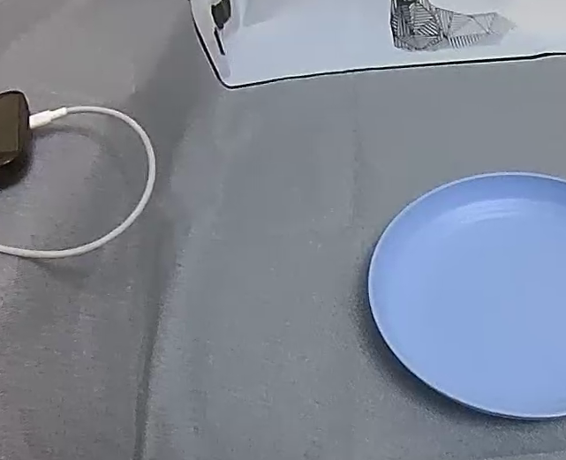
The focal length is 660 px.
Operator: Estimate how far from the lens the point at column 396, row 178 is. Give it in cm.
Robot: Relative to the camera, the point at column 396, row 178 sits at a depth of 51.2 centimeters.
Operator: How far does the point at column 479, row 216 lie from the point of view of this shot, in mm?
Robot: Relative to the camera, the point at column 479, row 216 sits at a depth of 454 millimeters.
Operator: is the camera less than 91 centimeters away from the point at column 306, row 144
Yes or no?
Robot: Yes.
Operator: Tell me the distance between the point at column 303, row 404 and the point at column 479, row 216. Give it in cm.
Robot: The straight-line distance between the point at column 303, row 404 and the point at column 479, row 216 is 18.5 centimeters.
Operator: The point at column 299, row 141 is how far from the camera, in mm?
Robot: The camera sees the point at column 299, row 141 at a depth of 564 millimeters.
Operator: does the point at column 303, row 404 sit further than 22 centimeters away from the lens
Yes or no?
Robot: Yes.
